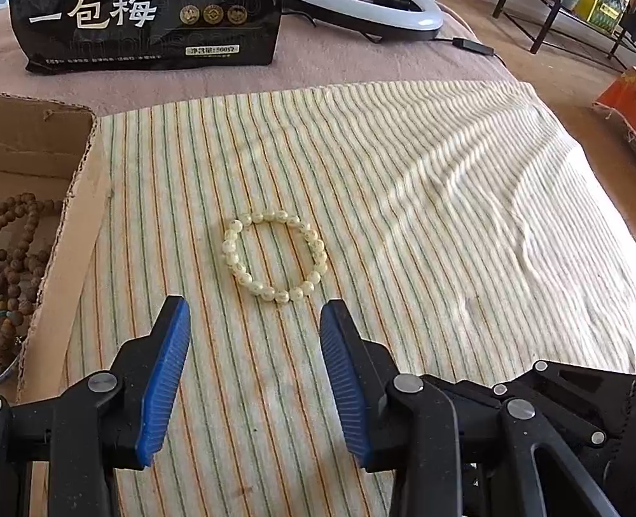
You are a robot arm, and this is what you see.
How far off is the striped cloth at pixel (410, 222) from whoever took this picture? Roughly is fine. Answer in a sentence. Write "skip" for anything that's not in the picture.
Looking through the camera, the striped cloth at pixel (410, 222) is about 0.26 meters away.

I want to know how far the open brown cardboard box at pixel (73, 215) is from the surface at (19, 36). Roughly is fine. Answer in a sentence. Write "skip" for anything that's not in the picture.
The vector from the open brown cardboard box at pixel (73, 215) to the surface at (19, 36) has a length of 0.23 meters.

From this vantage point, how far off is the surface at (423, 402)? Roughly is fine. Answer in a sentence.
Looking through the camera, the surface at (423, 402) is about 0.08 meters away.

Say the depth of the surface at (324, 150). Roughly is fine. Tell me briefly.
The depth of the surface at (324, 150) is 0.27 meters.

